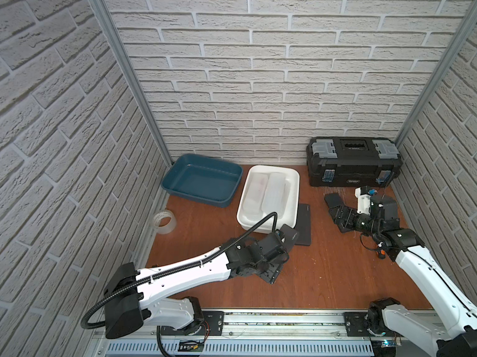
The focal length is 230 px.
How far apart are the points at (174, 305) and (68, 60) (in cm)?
71.7
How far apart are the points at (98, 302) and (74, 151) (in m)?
0.466
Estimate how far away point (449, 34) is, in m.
0.789
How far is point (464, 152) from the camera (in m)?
0.771
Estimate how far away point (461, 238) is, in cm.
78.2
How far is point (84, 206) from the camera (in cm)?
68.1
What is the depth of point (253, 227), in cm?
54.3
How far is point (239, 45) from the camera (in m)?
0.819
